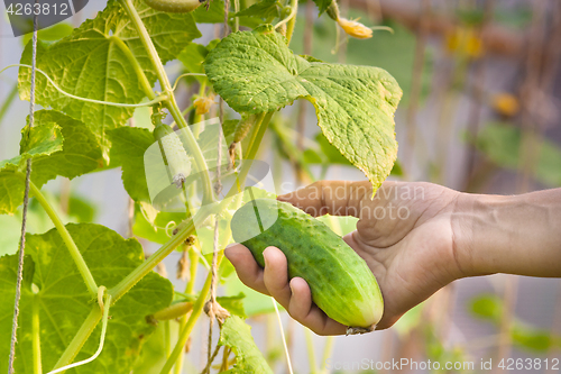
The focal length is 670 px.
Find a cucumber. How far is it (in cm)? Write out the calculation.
Pixel: (313, 261)
Endpoints: (246, 203), (380, 317)
Apparent size = sqrt((380 - 246)^2 + (317 - 203)^2) = 176 px
True size ≈ 12.2 cm
Distance from the camera = focal length * true size / apparent size = 670 * 12.2 / 176 = 46.4 cm
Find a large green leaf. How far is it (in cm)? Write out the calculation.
Pixel: (319, 83)
Endpoints: (215, 47), (393, 135)
Apparent size = sqrt((393 - 215)^2 + (135 - 47)^2) = 199 px
True size ≈ 12.0 cm
Distance from the camera = focal length * true size / apparent size = 670 * 12.0 / 199 = 40.4 cm
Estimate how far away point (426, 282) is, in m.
0.496
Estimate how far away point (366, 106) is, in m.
0.413
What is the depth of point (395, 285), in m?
0.500
